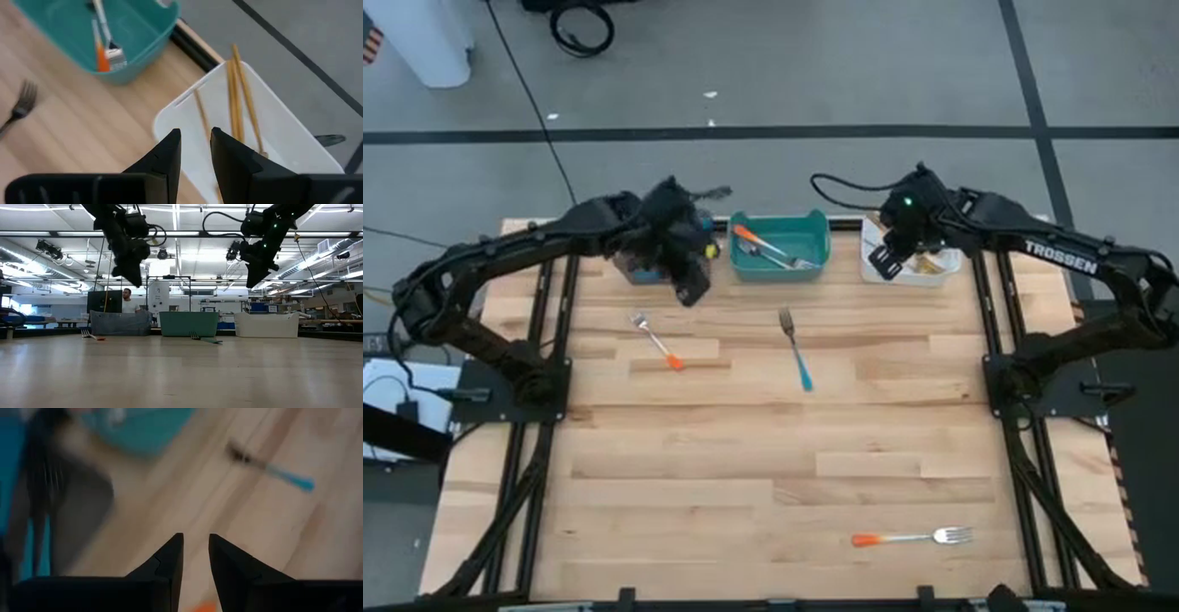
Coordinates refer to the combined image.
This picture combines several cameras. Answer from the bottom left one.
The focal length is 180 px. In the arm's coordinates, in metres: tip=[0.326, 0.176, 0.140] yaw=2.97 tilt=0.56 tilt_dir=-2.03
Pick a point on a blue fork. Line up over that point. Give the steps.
Blue fork: pixel (272, 467)
Spot straight below the gripper: (171, 544)
Error right in the picture: about 0.163 m
Error up in the picture: about 0.125 m
Picture right, in the arm's axes = (cos(yaw), sin(yaw)) = (cos(2.97), sin(2.97)) = (-0.985, 0.171)
Picture up, in the arm's axes = (-sin(yaw), cos(yaw)) = (-0.171, -0.985)
Move = error right * picture right + error up * picture up = 0.163 * (-0.985, 0.171) + 0.125 * (-0.171, -0.985) = (-0.182, -0.095) m
Goal = tip + move = (0.326, 0.176) + (-0.182, -0.095) = (0.144, 0.081) m
Distance to move = sqrt((-0.182)^2 + (-0.095)^2) = 0.205 m
Lined up before the move (within 0.02 m)? 0.205 >= 0.02, so no
